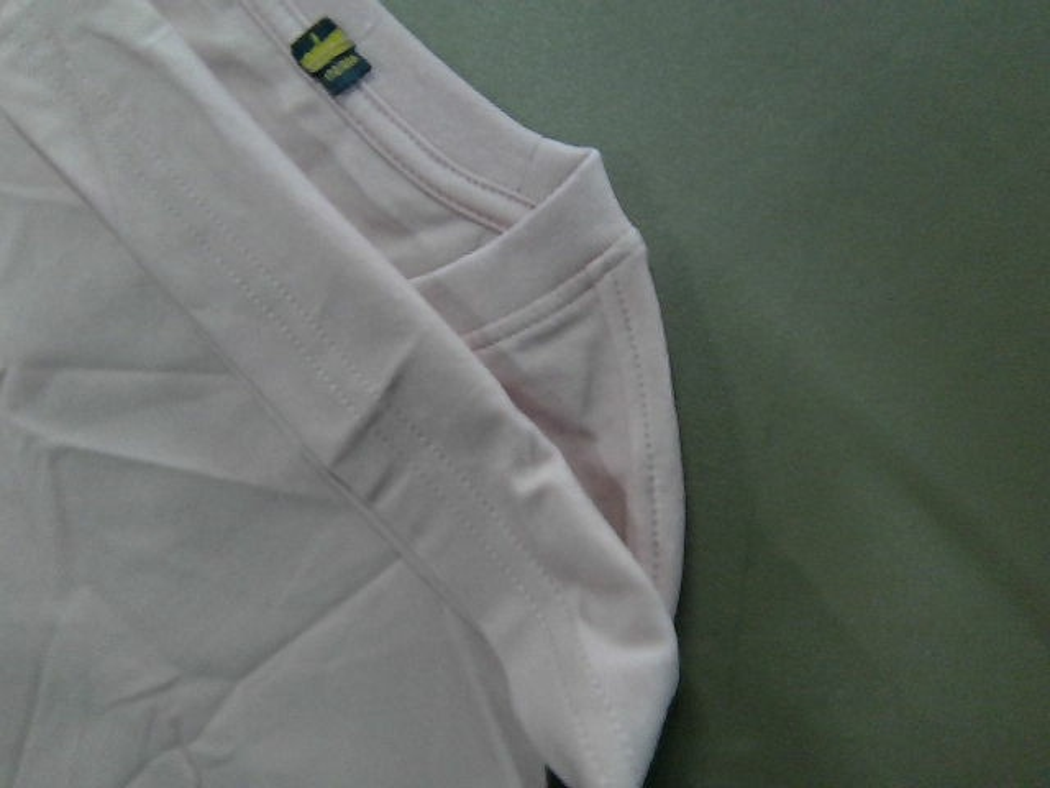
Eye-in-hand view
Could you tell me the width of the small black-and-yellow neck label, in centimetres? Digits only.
1.7
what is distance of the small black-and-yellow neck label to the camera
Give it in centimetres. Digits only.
17.3
